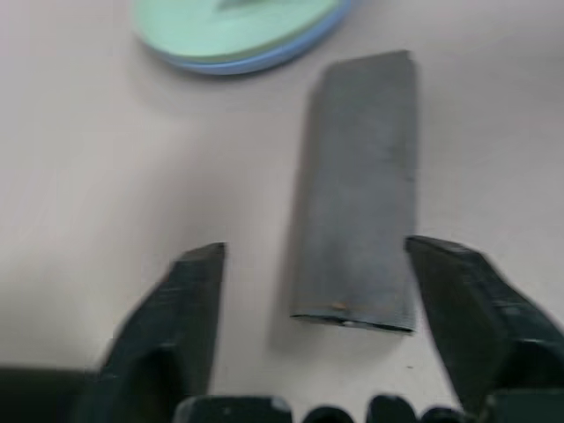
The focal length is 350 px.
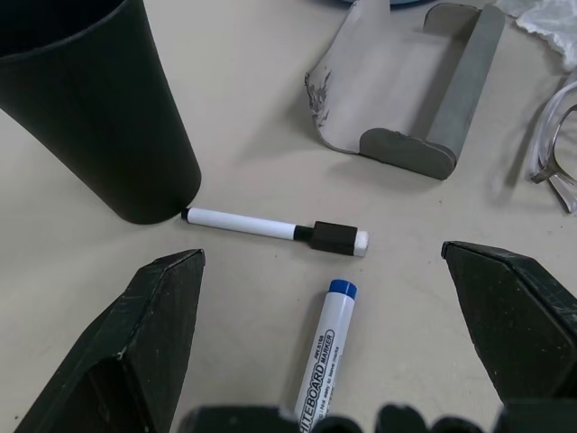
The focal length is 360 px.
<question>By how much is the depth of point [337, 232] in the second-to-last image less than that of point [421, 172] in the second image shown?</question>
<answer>1.3 inches</answer>
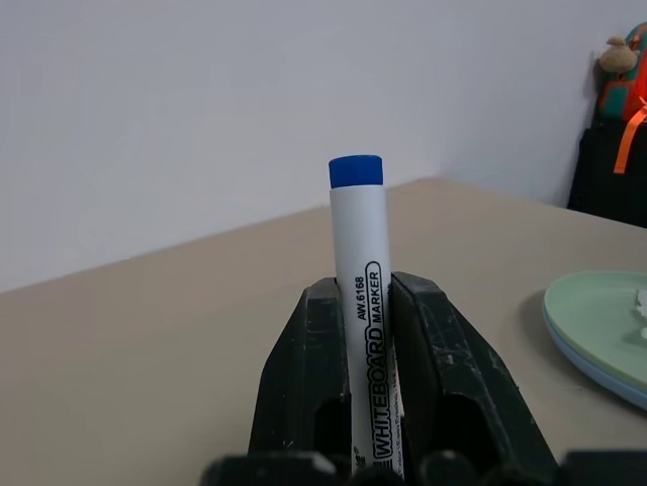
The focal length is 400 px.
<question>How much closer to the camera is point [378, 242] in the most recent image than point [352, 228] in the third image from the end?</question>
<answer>3.0 inches</answer>
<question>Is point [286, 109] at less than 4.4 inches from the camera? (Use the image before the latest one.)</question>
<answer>Nope</answer>
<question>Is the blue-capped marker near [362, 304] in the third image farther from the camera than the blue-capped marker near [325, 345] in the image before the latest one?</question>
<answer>Nope</answer>
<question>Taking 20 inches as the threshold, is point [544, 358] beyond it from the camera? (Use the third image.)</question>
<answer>Nope</answer>
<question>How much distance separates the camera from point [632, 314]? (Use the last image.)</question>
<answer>Around 13.6 inches</answer>
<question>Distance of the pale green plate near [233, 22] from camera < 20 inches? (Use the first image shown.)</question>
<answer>Yep</answer>
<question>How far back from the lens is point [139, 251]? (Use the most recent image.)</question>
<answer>Around 20.6 inches</answer>
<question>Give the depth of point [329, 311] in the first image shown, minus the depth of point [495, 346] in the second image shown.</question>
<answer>3.2 inches</answer>
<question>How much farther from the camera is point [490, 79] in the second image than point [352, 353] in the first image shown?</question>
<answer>3.0 inches</answer>
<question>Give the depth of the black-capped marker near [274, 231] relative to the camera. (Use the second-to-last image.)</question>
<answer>Around 7.5 inches</answer>
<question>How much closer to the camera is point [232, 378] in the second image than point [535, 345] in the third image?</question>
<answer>6.7 inches</answer>
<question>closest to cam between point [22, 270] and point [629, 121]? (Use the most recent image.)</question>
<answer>Point [22, 270]</answer>
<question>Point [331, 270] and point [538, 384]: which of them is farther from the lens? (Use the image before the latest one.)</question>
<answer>Point [331, 270]</answer>
